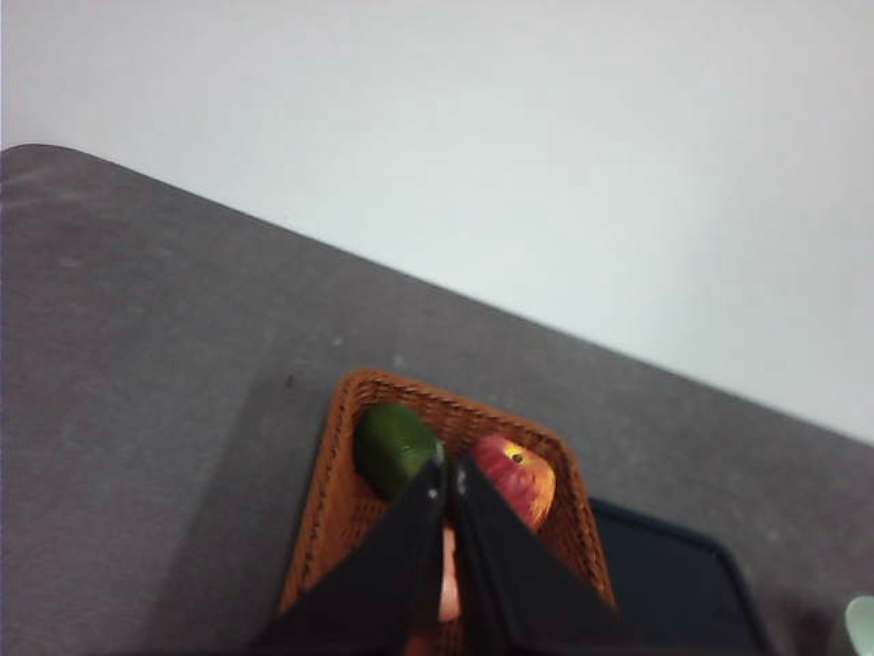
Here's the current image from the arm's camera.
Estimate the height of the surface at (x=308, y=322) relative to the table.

approx. 0.0 centimetres

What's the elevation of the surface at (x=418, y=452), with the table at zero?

approx. 6.2 centimetres

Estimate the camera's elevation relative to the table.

approx. 34.0 centimetres

